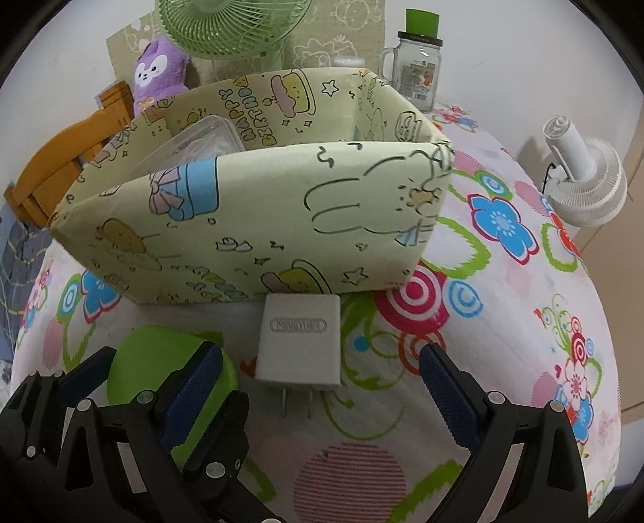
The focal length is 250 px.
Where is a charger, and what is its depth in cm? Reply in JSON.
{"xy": [298, 355], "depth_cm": 10.7}
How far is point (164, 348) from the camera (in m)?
0.113
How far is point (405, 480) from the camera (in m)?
0.089
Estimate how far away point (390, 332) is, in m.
0.135
